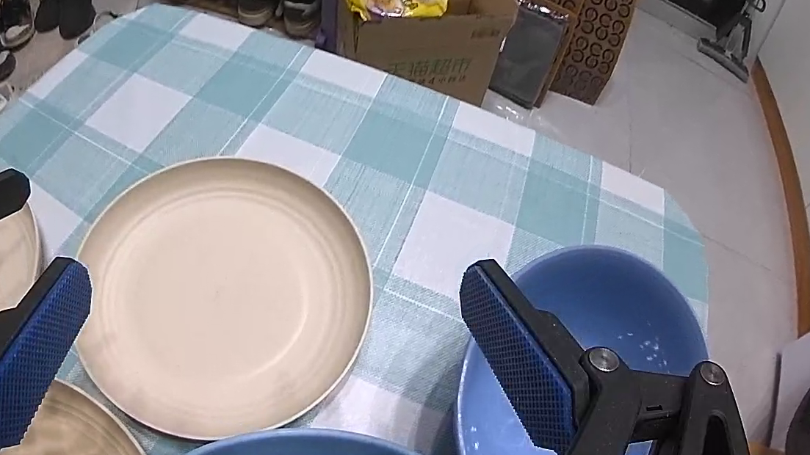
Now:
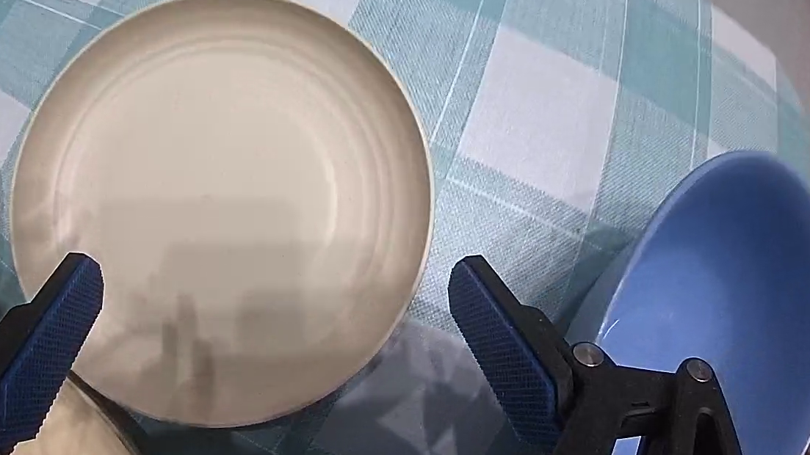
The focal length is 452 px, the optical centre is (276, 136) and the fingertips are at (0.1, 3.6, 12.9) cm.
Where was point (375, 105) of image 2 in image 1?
[338, 240]
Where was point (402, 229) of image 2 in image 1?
[350, 321]
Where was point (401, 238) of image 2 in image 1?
[349, 327]
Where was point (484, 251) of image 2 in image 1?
[408, 338]
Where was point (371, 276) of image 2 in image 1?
[327, 352]
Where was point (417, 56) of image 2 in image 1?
[367, 211]
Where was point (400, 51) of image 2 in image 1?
[356, 207]
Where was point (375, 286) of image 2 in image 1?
[328, 359]
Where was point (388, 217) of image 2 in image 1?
[342, 315]
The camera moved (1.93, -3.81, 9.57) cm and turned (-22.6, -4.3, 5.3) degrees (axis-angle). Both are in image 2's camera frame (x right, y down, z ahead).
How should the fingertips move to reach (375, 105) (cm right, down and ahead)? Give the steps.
Same point in image 1: (338, 240)
Lens distortion: too large to triangulate
Depth ~ 19.2 cm
Right of the camera = (x - centre x) * depth / focal length = (375 - 276) * 19.2 / 452 = 4.2 cm
Down from the camera = (y - centre y) * depth / focal length = (105 - 136) * 19.2 / 452 = -1.3 cm
Offset = (right, down, depth) - fingertips = (4.2, -1.3, 19.2) - (0.1, 3.6, 12.9) = (4.1, -4.9, 6.3) cm
Between the fingers? no
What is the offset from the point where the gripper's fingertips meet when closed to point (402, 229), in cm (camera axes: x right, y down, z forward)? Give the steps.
Same point in image 1: (350, 321)
Lens distortion: too large to triangulate
Depth ~ 16.7 cm
Right of the camera ~ 4.8 cm
Down from the camera ~ 3.6 cm
Offset = (right, down, depth) - fingertips = (4.8, 3.6, 16.7) - (0.1, 3.6, 12.9) = (4.7, 0.0, 3.8) cm
Between the fingers? no
